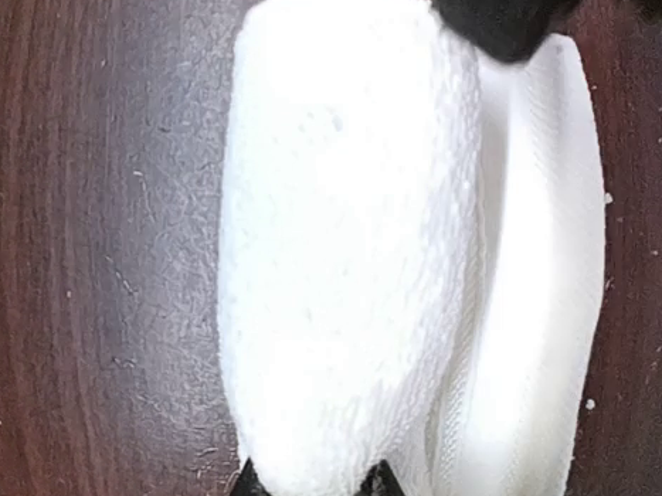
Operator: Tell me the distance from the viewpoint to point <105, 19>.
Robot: approximately 122 millimeters
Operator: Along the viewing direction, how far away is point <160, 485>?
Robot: approximately 126 millimeters
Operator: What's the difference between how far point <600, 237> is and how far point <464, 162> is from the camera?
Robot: approximately 34 millimeters
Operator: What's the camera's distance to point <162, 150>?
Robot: approximately 121 millimeters
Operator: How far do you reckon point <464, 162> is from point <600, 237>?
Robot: approximately 59 millimeters
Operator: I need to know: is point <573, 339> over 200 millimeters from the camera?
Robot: no
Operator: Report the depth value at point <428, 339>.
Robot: approximately 77 millimeters
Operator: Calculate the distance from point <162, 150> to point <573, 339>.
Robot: approximately 118 millimeters
